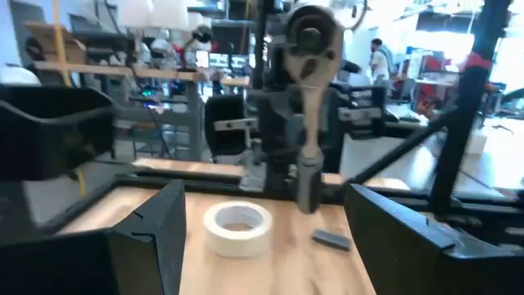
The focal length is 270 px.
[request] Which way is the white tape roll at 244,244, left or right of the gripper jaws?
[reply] Left
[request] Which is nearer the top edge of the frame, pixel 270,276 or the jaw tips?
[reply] The jaw tips
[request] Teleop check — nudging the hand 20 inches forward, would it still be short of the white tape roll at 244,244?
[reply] No
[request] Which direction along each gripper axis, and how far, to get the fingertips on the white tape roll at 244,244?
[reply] Left: 1.6 inches, down: 8.6 inches and forward: 9.3 inches
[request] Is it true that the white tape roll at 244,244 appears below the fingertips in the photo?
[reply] Yes
